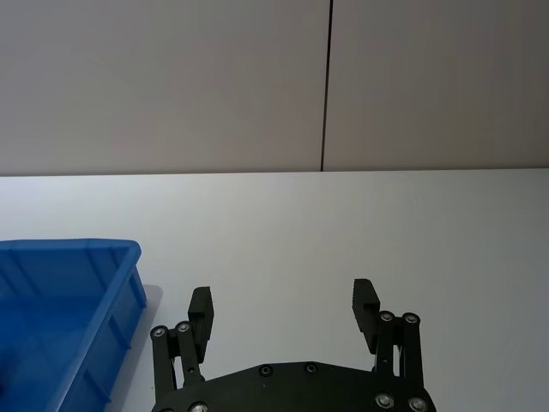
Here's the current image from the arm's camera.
From the camera, how far is the surface at 515,249?
a) 39.9 cm
b) 13.2 cm
c) 22.9 cm
a

From the camera, how far is the surface at 123,277?
a) 54.5 cm
b) 28.6 cm
c) 15.1 cm
d) 103.5 cm
b

From the camera, how far is the surface at 102,275?
a) 34.0 cm
b) 63.4 cm
c) 18.2 cm
a

From the camera, how far is the surface at 221,359?
a) 14.2 cm
b) 134.9 cm
c) 30.1 cm
d) 63.7 cm
c

